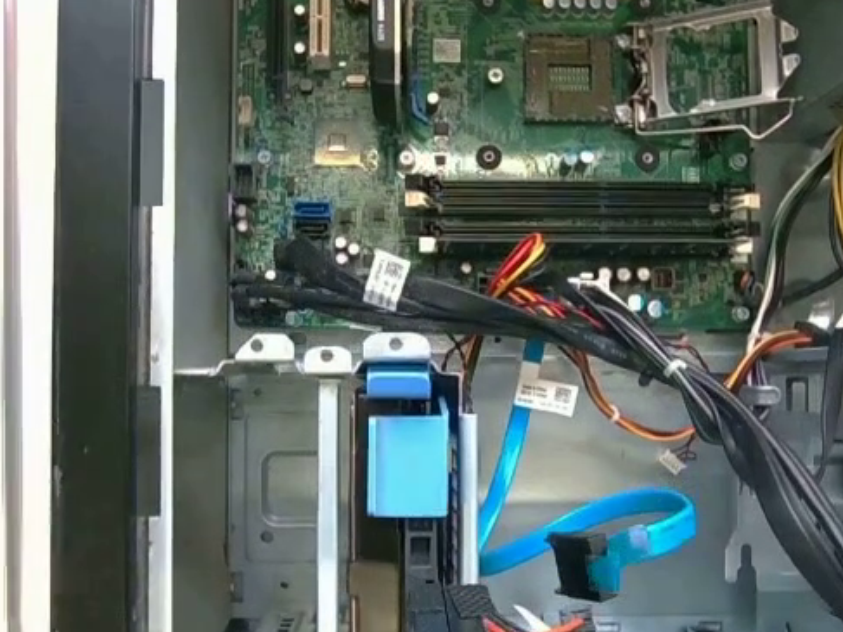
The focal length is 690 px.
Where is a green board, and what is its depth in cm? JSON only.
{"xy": [480, 19], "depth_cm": 32.4}
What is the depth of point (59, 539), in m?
0.161
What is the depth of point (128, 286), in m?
0.162
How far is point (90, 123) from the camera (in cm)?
16.3
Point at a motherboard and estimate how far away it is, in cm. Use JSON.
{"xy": [442, 80], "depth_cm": 32.3}
